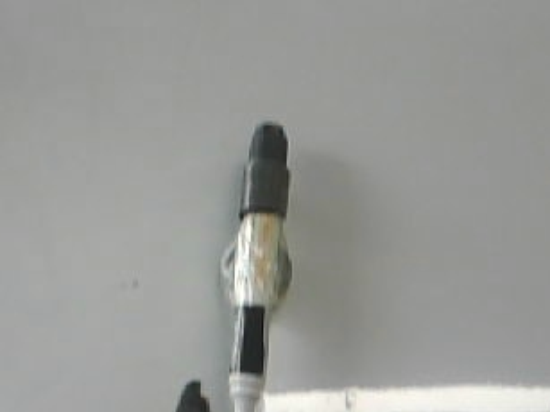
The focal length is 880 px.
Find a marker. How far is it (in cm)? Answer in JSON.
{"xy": [257, 264], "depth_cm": 35.8}
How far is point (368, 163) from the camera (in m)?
0.388
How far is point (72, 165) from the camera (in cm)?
39.0
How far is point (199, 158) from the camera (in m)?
0.390
